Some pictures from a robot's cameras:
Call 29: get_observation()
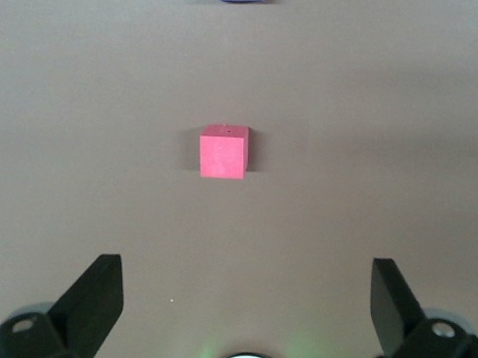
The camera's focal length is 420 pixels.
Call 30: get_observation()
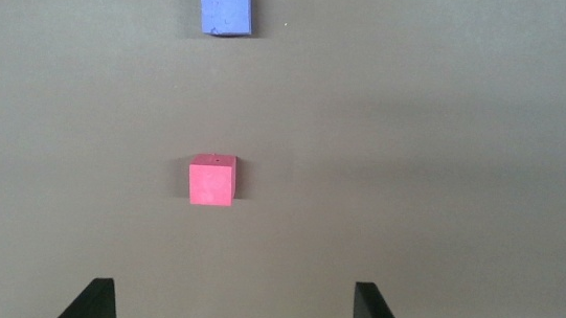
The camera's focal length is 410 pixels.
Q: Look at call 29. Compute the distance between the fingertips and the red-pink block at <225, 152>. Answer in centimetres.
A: 41.3 cm.
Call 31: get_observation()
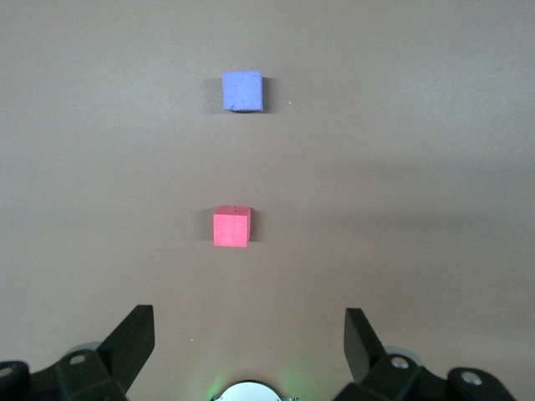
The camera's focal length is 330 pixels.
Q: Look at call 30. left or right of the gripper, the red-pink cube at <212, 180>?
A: Left.
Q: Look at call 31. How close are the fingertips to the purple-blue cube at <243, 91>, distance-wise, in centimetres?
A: 43.3 cm.
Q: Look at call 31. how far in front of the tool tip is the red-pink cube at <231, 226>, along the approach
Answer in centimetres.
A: 41.0 cm.
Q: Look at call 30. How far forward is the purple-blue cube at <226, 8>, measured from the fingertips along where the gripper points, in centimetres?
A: 37.4 cm.
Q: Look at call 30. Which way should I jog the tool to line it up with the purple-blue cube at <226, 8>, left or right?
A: Left.
